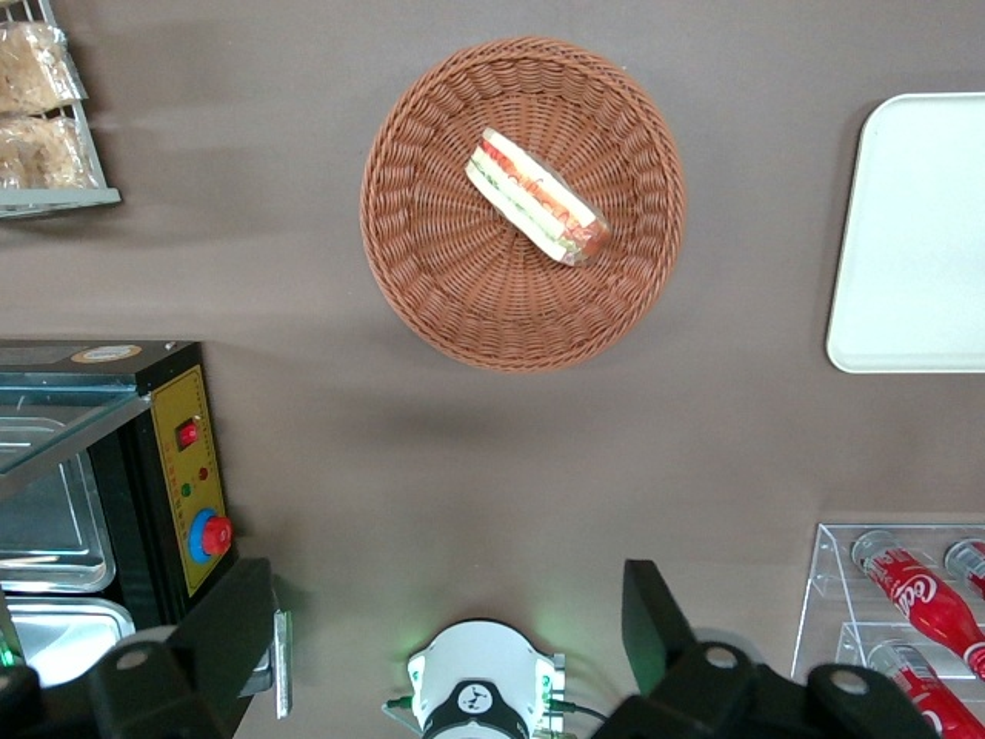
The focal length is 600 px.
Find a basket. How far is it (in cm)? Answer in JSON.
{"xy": [417, 262], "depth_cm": 59.3}
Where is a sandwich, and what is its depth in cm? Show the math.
Position in the image: (534, 191)
Edge pixels: (512, 222), (555, 175)
Span in pixels = √((555 - 512)² + (222 - 175)²) = 64 px
Actual span ≈ 5.1 cm
Distance = focal length × actual span / span in pixels = 600 × 5.1 / 64 = 47.8 cm
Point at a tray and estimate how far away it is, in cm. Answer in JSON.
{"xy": [908, 231], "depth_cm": 57.9}
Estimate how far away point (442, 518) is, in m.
0.706
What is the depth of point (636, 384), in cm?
64.3
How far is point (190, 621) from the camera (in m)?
0.117
